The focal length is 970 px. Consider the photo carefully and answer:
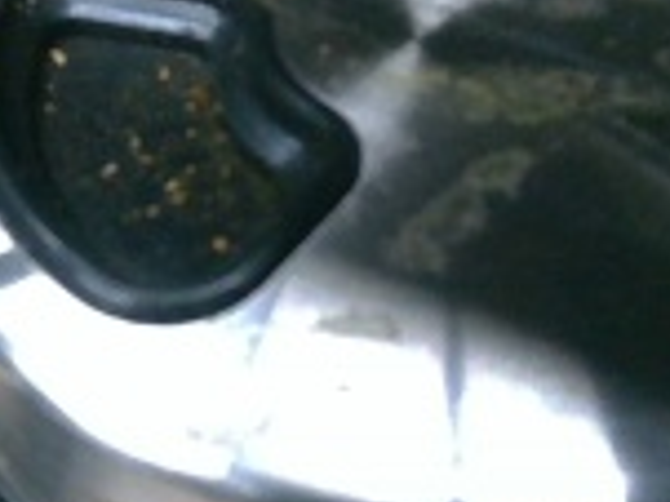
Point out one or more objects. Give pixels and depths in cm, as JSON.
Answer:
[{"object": "shaker jar", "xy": [441, 233], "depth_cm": 5.4}]

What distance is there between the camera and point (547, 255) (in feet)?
0.176

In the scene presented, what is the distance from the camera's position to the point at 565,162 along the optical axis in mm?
58

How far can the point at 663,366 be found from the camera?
0.166ft

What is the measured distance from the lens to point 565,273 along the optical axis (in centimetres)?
5.3

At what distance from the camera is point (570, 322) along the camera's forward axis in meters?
0.051

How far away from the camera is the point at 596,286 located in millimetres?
53

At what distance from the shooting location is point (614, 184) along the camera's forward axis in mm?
57
